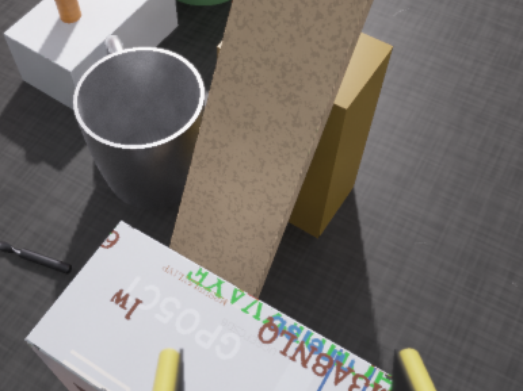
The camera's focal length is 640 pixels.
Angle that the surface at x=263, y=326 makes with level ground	0 degrees
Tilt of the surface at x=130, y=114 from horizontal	83 degrees
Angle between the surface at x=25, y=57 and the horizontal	90 degrees
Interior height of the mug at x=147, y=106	7.1 cm
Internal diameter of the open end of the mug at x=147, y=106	7.2 cm
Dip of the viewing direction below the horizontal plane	58 degrees
